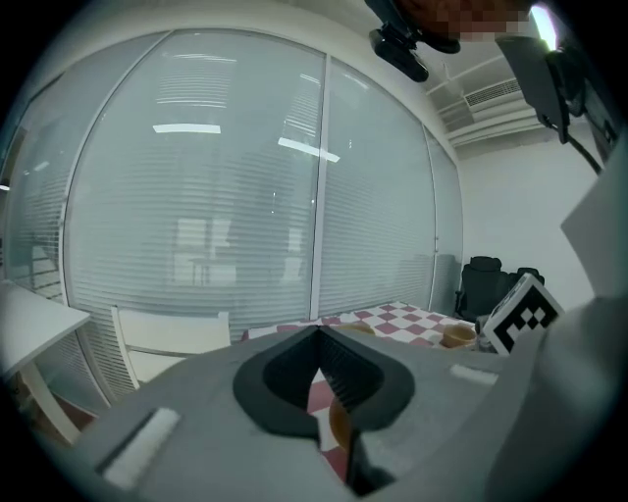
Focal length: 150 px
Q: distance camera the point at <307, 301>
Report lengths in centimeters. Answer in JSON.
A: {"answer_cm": 54.6}
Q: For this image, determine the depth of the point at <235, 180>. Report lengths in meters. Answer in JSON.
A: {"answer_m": 0.418}
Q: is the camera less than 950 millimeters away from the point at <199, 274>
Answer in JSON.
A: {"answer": true}
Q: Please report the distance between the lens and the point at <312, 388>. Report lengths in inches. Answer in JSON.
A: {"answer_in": 8.7}
